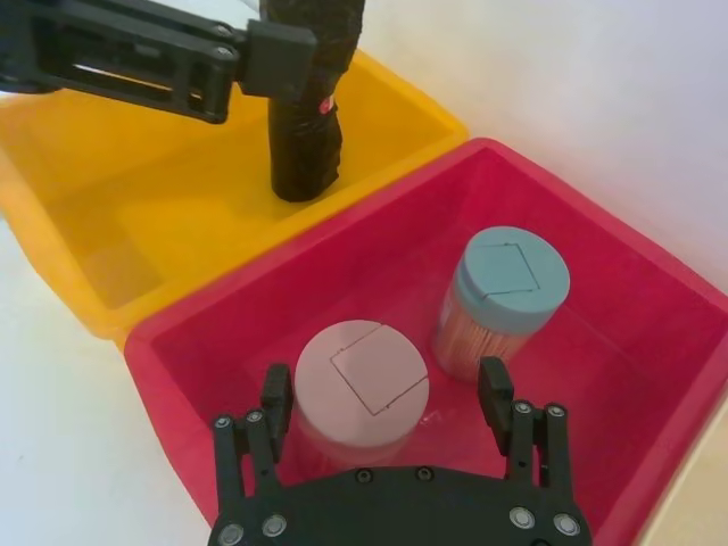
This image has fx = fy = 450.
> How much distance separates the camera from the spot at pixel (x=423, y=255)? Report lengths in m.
0.307m
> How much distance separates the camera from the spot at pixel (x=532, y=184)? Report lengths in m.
0.274m
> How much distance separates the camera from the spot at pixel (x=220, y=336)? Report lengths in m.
0.213m
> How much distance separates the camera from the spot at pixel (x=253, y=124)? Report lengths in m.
0.365m
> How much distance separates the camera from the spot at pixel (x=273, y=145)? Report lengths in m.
0.295m
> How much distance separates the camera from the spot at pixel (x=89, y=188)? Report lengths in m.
0.315m
